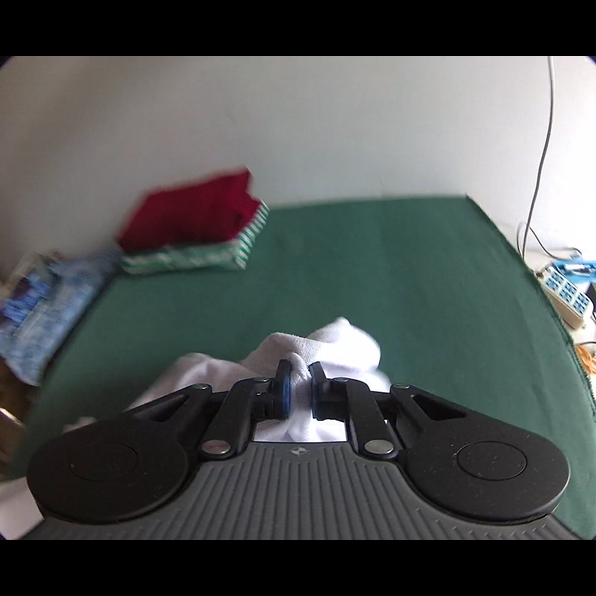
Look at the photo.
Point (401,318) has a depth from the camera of 340 mm.
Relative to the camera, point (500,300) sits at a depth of 319 mm.
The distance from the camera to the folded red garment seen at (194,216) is 437 mm.
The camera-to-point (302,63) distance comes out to 369 mm.
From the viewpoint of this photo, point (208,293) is 446 mm away.
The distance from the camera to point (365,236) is 484 mm.
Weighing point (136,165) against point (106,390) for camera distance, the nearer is point (106,390).
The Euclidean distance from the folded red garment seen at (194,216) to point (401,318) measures 366 mm.
